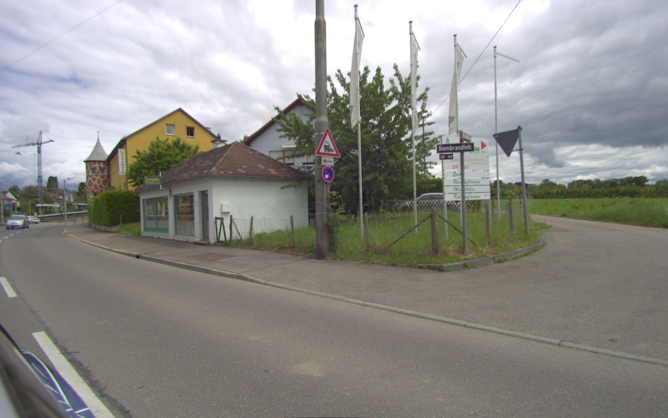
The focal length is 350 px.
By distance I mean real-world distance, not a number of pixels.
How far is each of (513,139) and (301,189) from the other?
9.39 m

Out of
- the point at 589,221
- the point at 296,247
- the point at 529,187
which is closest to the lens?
the point at 296,247

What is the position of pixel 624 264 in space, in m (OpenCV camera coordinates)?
(5.85, 1.08, 6.87)

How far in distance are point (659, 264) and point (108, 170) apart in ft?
176

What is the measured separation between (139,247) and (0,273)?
5617 mm

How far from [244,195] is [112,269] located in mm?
5765

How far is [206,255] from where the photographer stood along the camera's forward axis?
1092 centimetres

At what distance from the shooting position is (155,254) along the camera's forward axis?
478 inches

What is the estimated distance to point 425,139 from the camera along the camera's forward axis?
17216 mm

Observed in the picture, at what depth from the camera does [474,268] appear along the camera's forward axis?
706 cm

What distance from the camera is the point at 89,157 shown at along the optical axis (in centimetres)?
4568

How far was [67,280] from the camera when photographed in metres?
8.08

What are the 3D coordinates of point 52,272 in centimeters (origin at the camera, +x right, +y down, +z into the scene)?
(-734, 167, 923)

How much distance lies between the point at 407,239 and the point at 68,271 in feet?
30.4

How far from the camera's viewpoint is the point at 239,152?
52.5 ft

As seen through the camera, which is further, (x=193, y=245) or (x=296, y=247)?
(x=193, y=245)

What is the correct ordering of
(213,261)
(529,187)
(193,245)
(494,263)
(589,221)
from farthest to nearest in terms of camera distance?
(589,221), (193,245), (529,187), (213,261), (494,263)

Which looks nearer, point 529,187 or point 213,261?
point 213,261

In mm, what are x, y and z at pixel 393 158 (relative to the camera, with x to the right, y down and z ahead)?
(2943, -2199, 15875)

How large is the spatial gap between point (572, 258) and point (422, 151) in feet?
37.0

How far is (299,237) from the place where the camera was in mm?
10319

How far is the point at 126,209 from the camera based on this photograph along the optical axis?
25.4 metres

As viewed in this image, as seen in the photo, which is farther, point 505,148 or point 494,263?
point 505,148
